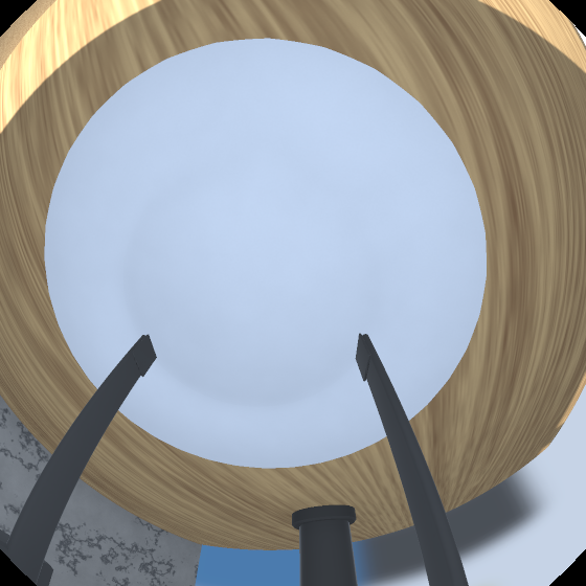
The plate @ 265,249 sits 4.0 in from the camera.
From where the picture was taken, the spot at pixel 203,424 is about 5.4 in away.
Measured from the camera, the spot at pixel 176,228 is 3.9 in away.
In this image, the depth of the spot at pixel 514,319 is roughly 4.9 in.
